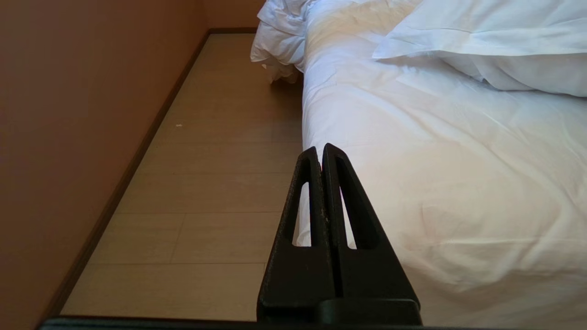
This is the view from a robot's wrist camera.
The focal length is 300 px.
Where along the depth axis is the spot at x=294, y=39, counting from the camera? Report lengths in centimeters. 114.1 cm.
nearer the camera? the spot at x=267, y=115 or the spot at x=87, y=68 The spot at x=87, y=68.
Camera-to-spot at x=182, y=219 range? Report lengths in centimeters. 109.0 cm.
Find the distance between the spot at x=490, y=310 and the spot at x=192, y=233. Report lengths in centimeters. 89.8 cm.
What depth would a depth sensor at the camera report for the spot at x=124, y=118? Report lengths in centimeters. 122.3 cm.
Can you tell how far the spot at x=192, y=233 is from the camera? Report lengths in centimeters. 104.4 cm.
